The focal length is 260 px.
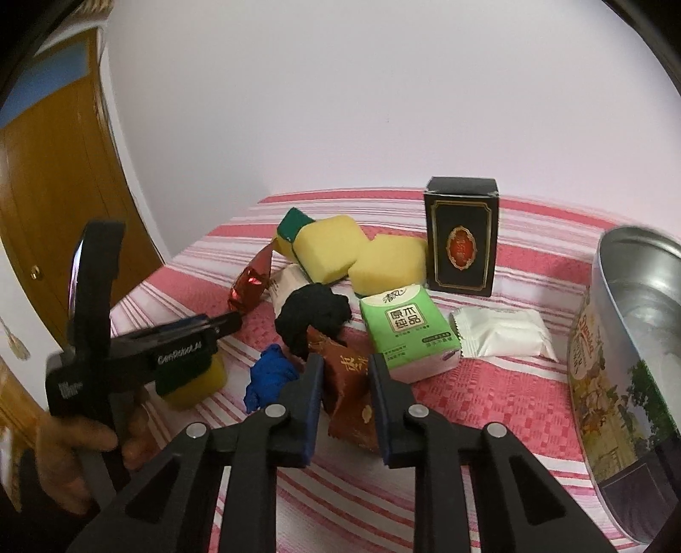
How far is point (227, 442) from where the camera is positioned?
6.7 cm

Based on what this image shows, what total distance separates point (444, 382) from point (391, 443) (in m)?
0.10

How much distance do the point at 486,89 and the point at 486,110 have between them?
41mm

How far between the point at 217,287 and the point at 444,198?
0.30m

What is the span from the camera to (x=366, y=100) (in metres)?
0.40

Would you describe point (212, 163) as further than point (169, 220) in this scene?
No

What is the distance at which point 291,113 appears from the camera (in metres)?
0.49

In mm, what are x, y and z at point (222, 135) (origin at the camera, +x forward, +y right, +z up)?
(617, -359, 463)

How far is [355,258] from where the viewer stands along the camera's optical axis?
240 mm

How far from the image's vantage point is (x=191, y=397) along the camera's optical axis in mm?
177

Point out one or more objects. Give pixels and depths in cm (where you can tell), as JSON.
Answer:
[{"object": "wooden door", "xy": [64, 179]}, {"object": "plain white wall", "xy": [341, 106], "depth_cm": 43.4}]

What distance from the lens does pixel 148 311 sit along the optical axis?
0.34 metres

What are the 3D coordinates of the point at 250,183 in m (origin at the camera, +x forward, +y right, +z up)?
(0.696, -0.278, 0.322)

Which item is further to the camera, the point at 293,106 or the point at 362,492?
the point at 293,106

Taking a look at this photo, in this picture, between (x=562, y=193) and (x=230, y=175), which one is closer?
(x=562, y=193)

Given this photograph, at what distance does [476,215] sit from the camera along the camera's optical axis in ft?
0.55

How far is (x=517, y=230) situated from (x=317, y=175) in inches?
18.05

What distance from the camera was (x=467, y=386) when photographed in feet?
0.49
